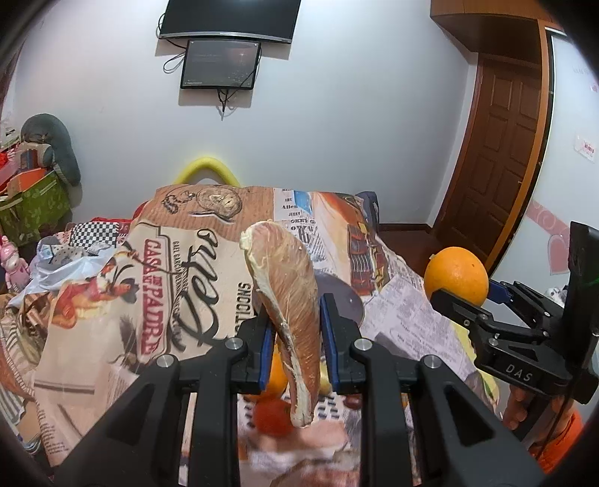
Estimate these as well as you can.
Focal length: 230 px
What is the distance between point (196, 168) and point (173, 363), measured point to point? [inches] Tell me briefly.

Straight-line distance, point (196, 168) to point (173, 363): 51.7 in.

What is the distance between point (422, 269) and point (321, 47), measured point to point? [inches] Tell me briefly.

Straight-line distance, point (422, 269) to point (321, 47): 67.6 in.

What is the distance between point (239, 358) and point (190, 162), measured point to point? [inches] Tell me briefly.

Straight-line distance, point (239, 358) to point (190, 162): 53.1 in.

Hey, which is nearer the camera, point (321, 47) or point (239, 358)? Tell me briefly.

In the comparison between point (321, 47) and point (239, 358), the closer to the camera is point (239, 358).

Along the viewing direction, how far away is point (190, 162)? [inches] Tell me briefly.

In this image, the depth of point (190, 162) is roughly 45.9 in.

